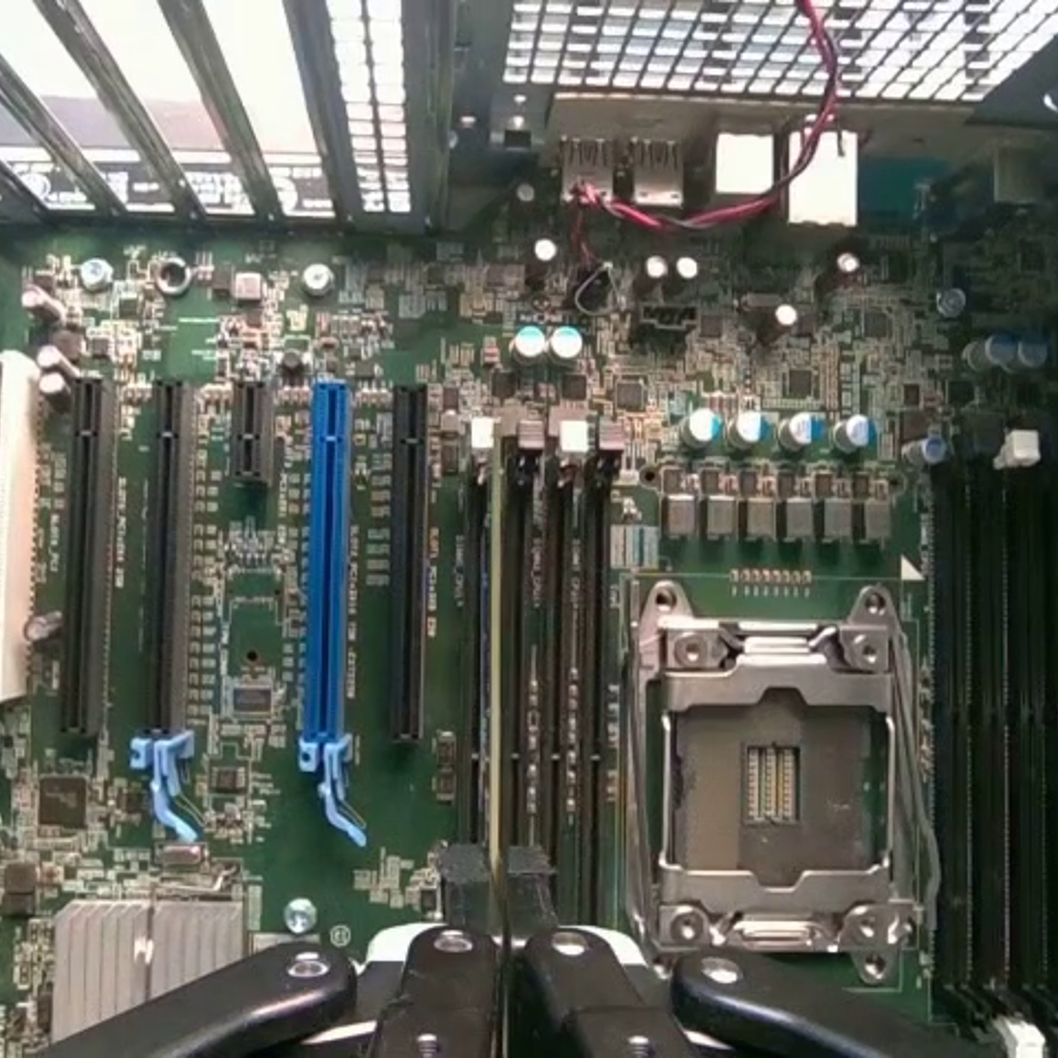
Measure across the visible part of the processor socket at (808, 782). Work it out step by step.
Actual span ≈ 7.7 cm
Opposite edges: (628, 776), (923, 786)
Apparent span = √((923 - 628)² + (786 - 776)²) = 295 px
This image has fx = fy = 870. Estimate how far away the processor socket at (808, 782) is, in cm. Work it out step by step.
Depth = focal length · actual span / apparent span = 870 · 7.7 / 295 = 22.7 cm
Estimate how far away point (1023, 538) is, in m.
0.229
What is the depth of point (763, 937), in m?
0.221
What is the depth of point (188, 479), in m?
0.222
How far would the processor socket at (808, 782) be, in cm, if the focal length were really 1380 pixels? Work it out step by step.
Depth = focal length · actual span / apparent span = 1380 · 7.7 / 295 = 36.0 cm
